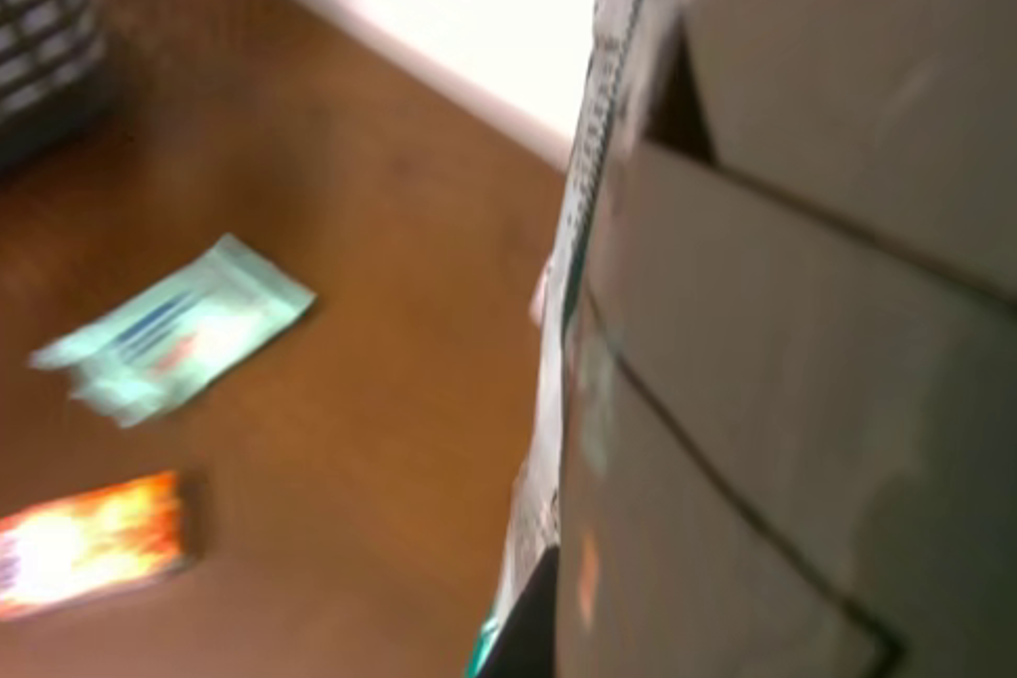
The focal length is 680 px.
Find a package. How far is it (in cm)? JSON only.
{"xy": [143, 356], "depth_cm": 41.5}
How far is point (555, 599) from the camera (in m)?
0.079
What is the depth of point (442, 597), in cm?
41.3
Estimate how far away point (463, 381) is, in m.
0.483
